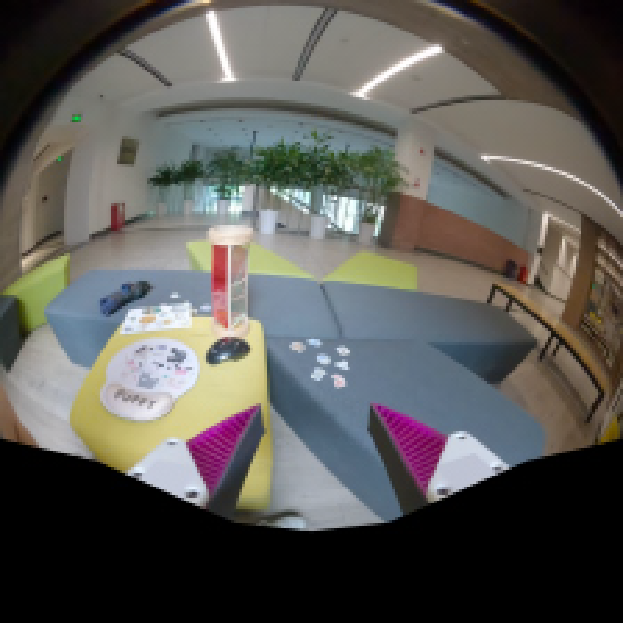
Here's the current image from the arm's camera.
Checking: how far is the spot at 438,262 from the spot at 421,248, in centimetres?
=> roughly 74.5 cm
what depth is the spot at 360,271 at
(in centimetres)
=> roughly 141.6 cm
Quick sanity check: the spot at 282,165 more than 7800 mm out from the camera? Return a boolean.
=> false
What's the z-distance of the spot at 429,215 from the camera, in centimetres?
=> roughly 464.1 cm
